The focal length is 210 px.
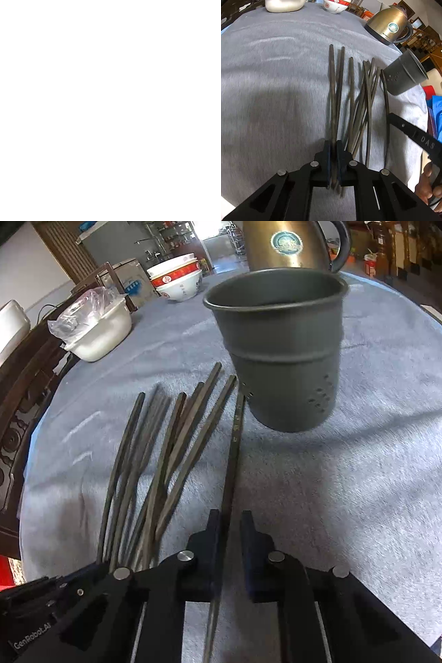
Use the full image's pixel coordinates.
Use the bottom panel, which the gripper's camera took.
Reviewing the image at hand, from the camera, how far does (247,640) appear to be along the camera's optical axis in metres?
0.08

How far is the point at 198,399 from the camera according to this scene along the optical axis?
19.0 centimetres

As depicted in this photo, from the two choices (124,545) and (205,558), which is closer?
(205,558)

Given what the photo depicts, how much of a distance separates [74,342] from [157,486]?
0.40 meters

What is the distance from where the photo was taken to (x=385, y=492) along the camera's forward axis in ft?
0.34

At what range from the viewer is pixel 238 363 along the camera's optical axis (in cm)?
12.0

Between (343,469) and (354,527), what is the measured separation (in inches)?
1.57

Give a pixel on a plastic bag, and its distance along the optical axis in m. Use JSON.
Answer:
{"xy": [79, 316], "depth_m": 0.295}

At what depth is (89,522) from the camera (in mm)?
170

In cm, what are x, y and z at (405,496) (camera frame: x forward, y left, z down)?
(9.5, -12.4, 3.3)

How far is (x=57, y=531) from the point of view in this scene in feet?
0.59

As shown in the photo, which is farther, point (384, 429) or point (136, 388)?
point (136, 388)

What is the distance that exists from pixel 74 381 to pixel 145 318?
227 millimetres

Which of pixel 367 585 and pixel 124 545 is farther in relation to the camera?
pixel 124 545

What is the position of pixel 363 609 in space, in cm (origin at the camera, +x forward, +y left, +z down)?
(4.0, -4.7, 5.4)

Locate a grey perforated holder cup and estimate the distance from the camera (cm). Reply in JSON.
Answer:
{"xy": [282, 356], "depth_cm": 9.4}

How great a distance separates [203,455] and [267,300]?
0.13 m

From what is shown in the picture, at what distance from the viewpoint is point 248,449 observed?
153mm

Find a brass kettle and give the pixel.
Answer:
(292, 241)

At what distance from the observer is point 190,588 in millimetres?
64
